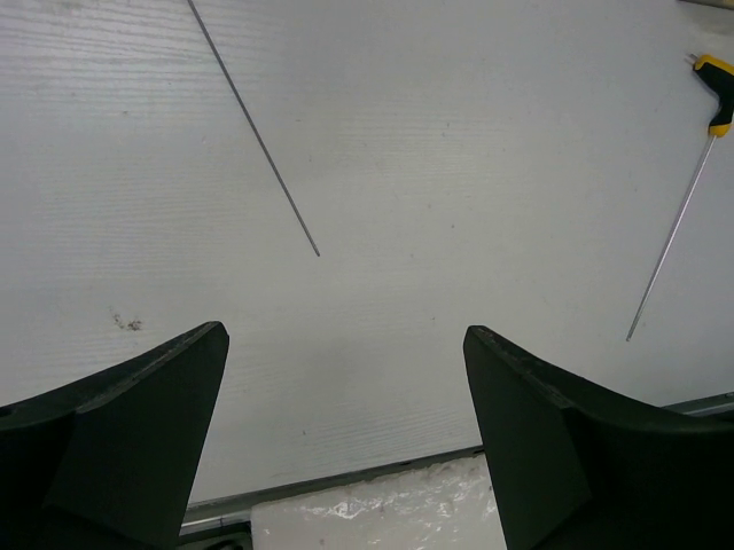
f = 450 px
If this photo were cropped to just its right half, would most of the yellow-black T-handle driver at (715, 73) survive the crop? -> yes
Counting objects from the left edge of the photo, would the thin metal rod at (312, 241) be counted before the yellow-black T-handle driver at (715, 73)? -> yes
